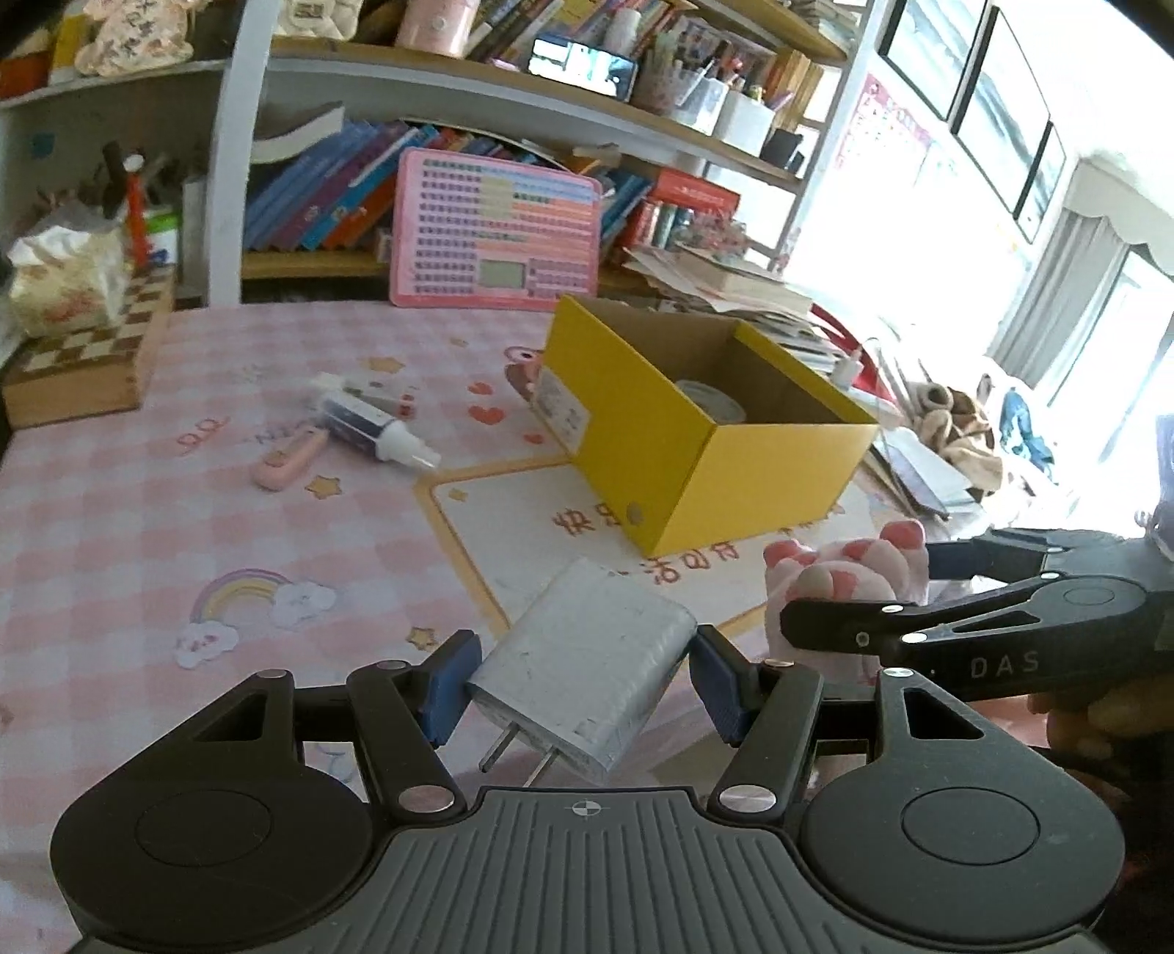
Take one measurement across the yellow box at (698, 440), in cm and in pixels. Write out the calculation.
Actual size: about 29.7 cm
Endpoints: (550, 331), (808, 521)
Apparent size = sqrt((808 - 550)^2 + (521 - 331)^2) = 320 px
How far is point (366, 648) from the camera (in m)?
0.27
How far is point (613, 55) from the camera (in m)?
0.58
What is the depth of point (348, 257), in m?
0.63
